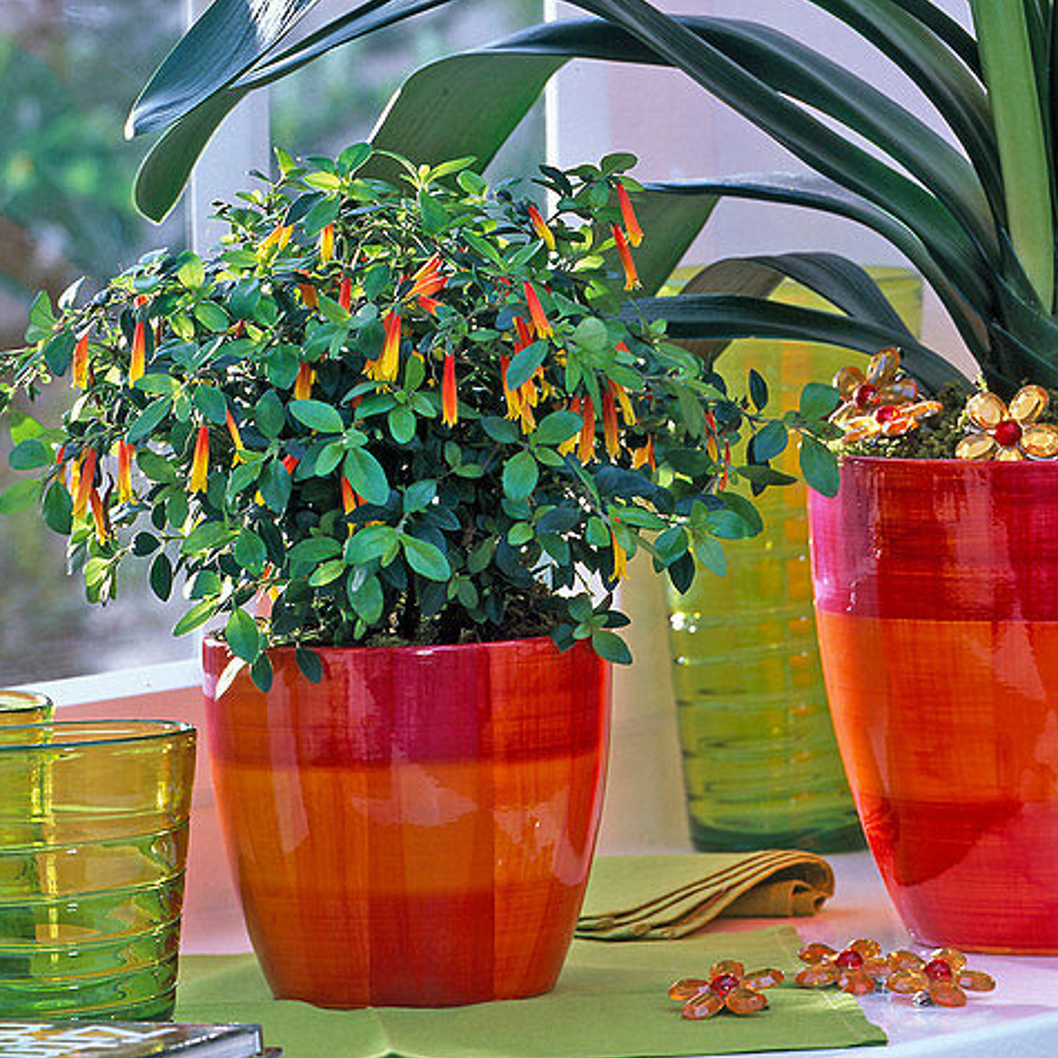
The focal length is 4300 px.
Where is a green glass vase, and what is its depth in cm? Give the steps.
Location: (767, 651)
Edges: (742, 847), (802, 295)
Size in the image = sqrt((802 - 742)^2 + (847 - 295)^2) = 555 px
Actual size ≈ 26.0 cm
Distance = focal length * actual size / size in the image = 4300 * 26.0 / 555 = 201.4 cm
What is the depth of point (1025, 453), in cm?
174.1
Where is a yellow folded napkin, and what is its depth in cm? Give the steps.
Location: (700, 892)
Edges: (586, 903), (834, 876)
Size in the image = sqrt((834 - 586)^2 + (903 - 876)^2) = 249 px
Actual size ≈ 10.9 cm
Distance = focal length * actual size / size in the image = 4300 * 10.9 / 249 = 188.2 cm
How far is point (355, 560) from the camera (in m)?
1.661
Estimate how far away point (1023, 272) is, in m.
1.784
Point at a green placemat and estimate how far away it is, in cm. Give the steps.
Location: (537, 1025)
Edges: (174, 1012), (860, 1012)
Size in the image = 860 - 174 = 686 px
Actual size ≈ 26.9 cm
Distance = focal length * actual size / size in the image = 4300 * 26.9 / 686 = 168.6 cm
